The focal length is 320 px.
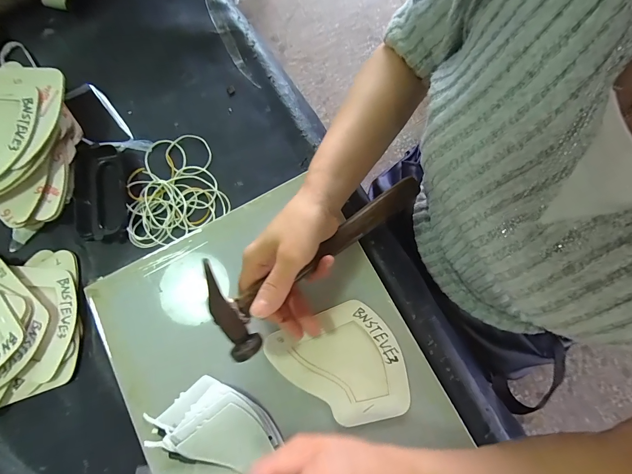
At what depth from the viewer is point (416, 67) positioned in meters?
0.306

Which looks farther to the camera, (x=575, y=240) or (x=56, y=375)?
(x=56, y=375)

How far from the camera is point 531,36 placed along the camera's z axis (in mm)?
177

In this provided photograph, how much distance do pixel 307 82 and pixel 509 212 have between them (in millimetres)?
1185

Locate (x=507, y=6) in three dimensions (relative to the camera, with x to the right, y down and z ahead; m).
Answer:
(0.114, -0.138, 0.189)

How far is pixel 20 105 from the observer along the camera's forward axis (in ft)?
1.139

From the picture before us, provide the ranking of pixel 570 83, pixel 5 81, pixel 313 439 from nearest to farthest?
pixel 570 83 → pixel 313 439 → pixel 5 81

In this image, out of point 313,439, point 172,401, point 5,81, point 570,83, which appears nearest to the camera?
point 570,83

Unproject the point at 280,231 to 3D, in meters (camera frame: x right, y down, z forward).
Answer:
(-0.029, -0.005, 0.258)

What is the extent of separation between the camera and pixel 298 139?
1.259ft

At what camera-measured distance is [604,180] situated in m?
0.172

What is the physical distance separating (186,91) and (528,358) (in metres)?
0.565

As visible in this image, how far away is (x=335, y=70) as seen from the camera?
1251mm

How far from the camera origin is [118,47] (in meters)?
0.396

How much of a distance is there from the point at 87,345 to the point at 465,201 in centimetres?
41.1

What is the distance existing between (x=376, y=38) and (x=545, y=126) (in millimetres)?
1316

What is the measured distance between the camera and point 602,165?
6.69 inches

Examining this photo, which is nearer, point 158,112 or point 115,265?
point 115,265

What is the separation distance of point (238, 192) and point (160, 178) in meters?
0.097

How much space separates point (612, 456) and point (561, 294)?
133 mm

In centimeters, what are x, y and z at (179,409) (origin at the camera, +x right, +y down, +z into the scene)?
(-13.5, 17.0, 31.3)

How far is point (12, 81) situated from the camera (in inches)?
13.97
